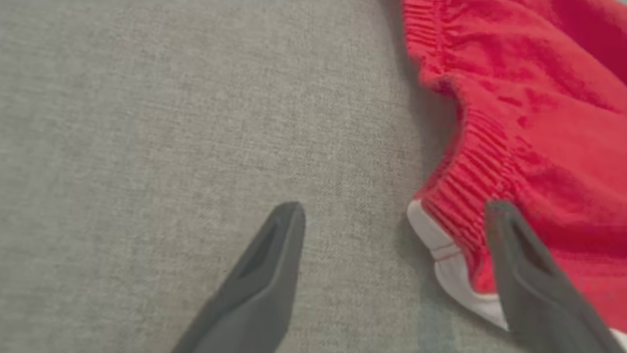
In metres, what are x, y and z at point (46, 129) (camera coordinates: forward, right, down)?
(0.133, -0.069, -0.012)

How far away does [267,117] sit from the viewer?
151 millimetres

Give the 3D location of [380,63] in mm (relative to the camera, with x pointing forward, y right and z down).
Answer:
(183, 27, -46)

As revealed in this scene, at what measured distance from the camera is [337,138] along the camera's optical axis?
152 millimetres

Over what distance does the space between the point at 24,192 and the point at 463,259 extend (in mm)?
113

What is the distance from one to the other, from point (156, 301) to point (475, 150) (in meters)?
0.09

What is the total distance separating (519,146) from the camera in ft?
0.46

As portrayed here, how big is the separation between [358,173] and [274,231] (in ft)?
0.18

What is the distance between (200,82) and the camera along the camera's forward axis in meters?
0.15

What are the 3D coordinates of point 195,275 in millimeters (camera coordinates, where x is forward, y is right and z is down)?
(117, -28, 24)

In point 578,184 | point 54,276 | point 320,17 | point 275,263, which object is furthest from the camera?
point 320,17

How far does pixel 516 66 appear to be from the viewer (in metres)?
0.17

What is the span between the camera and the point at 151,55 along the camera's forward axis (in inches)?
6.20

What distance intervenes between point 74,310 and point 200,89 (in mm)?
74

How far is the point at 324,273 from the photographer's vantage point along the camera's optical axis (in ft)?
0.40

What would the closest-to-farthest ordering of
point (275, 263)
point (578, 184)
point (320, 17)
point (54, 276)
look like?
point (275, 263) → point (54, 276) → point (578, 184) → point (320, 17)

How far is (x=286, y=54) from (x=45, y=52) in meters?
0.07

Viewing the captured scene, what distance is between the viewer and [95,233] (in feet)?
0.39

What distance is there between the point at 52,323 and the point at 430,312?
0.09m

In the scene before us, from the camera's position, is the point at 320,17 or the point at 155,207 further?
the point at 320,17

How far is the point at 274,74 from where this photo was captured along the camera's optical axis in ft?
0.54

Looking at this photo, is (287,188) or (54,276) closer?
(54,276)
